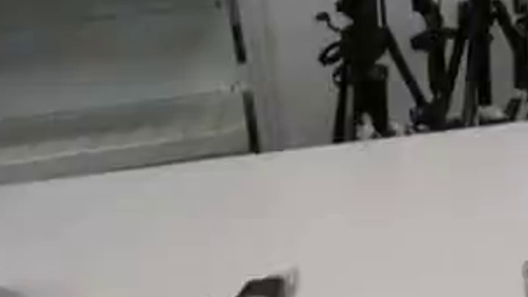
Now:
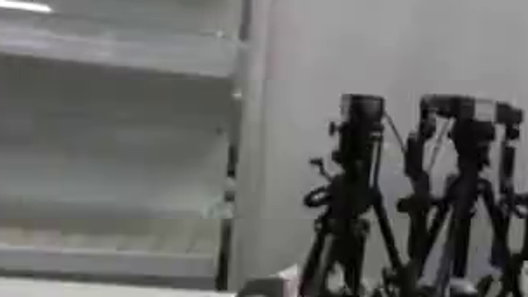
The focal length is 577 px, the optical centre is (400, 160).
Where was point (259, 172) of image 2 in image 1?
[267, 41]
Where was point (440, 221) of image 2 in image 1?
[458, 54]
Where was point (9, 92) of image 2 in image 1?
[0, 8]
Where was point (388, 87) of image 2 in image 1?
out of view
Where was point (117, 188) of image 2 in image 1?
[134, 83]
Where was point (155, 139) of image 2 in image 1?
[157, 27]
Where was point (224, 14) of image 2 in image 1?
out of view
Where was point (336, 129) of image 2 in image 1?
out of view
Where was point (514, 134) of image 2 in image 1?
out of view
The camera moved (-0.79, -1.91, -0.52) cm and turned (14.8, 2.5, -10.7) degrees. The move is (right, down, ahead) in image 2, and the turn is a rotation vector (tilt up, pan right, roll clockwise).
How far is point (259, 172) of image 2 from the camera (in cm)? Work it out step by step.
In image 1: (267, 41)
Lens distortion: small
Corrected for the turn = (267, 41) rotated by (-14.8, -2.5, 10.7) degrees = (254, 166)
Shift in y = 166 - 172 = -6 px, too small to triangulate
Depth by eye ≈ 157.9 cm
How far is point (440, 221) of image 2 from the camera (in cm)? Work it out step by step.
In image 1: (458, 54)
Lens distortion: small
Corrected for the turn = (458, 54) rotated by (-14.8, -2.5, 10.7) degrees = (437, 214)
Shift in y = 214 - 221 = -7 px, too small to triangulate
Depth by eye ≈ 128.3 cm
